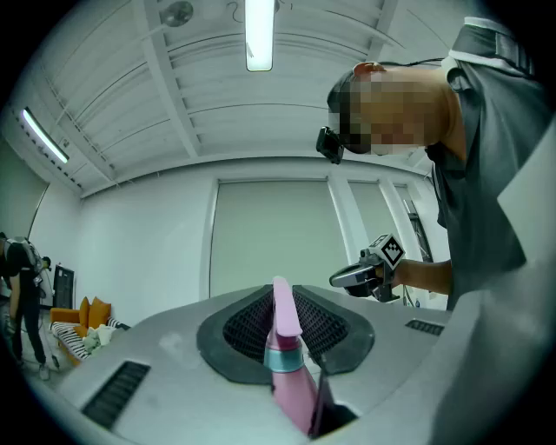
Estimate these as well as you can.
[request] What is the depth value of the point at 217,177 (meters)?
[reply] Its depth is about 1.644 m.
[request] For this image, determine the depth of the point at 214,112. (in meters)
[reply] Close to 1.100 m.
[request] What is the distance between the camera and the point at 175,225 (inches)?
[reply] Approximately 48.5 in.
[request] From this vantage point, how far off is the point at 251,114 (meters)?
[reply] Roughly 1.197 m.
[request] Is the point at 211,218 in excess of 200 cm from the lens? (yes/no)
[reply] No.
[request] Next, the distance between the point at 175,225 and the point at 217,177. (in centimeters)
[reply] Best guess: 82.9 cm.
